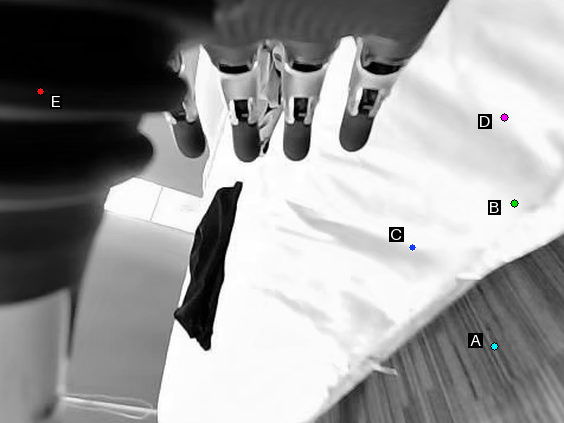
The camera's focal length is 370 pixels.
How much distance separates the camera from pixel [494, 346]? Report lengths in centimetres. 83.5
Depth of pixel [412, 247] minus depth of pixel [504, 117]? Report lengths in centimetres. 10.9
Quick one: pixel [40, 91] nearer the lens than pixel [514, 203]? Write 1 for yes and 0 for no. 1
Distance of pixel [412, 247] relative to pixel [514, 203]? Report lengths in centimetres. 10.3
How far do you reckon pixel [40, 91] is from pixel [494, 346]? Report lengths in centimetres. 97.3
